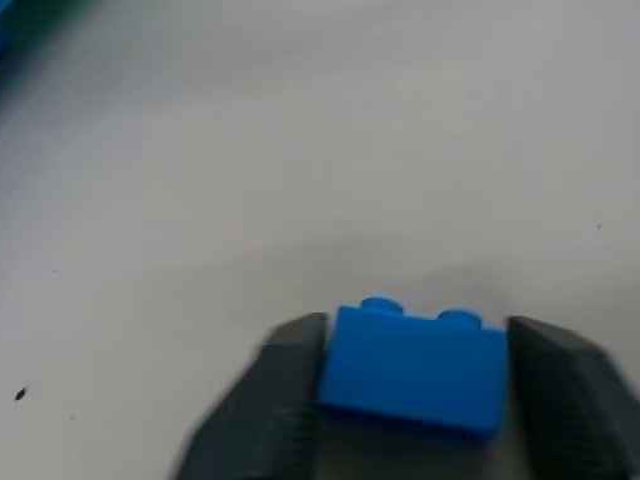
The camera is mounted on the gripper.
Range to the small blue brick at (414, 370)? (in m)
0.089 m.
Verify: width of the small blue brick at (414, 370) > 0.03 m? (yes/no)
No.
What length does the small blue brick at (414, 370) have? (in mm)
32 mm.
